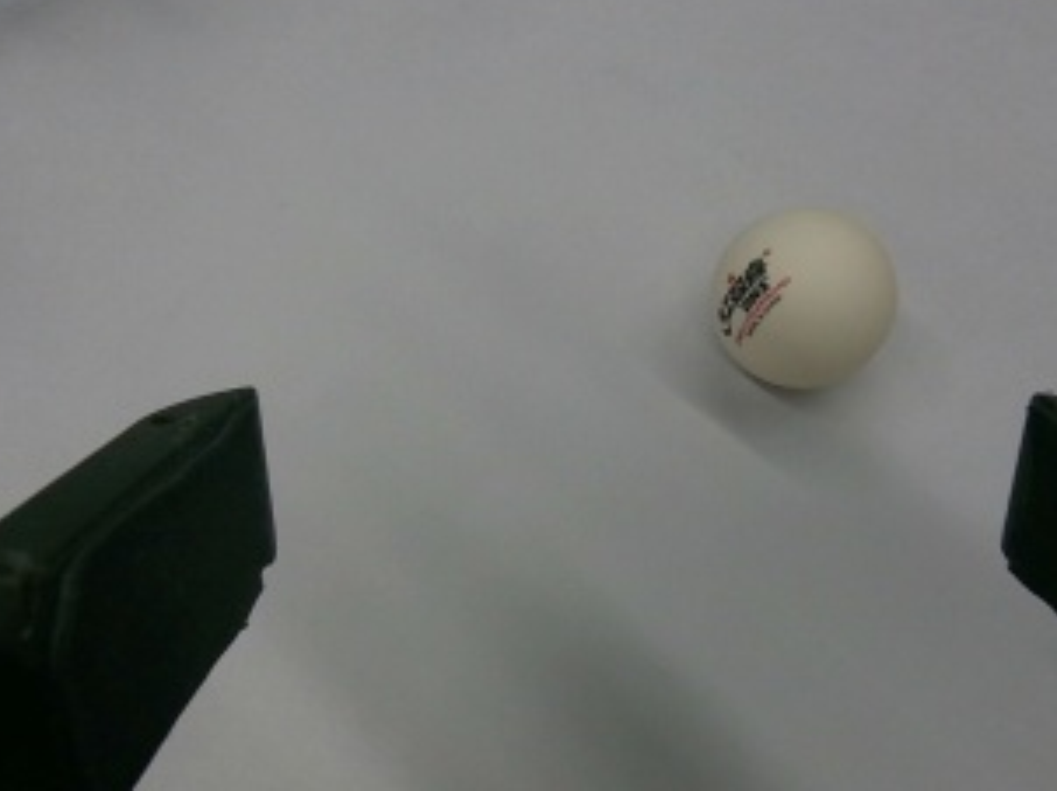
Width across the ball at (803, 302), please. about 37 millimetres
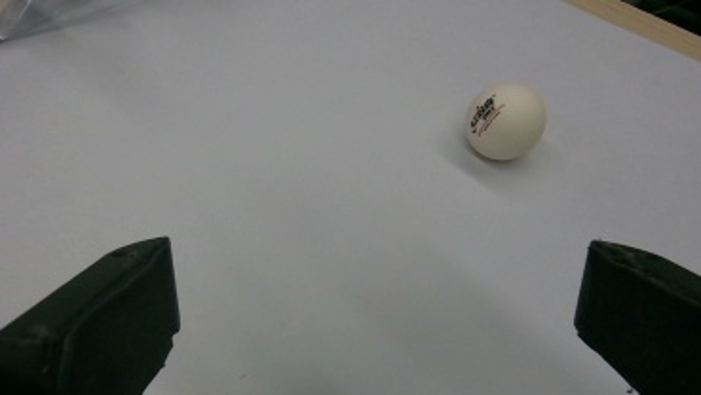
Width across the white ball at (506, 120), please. about 39 millimetres
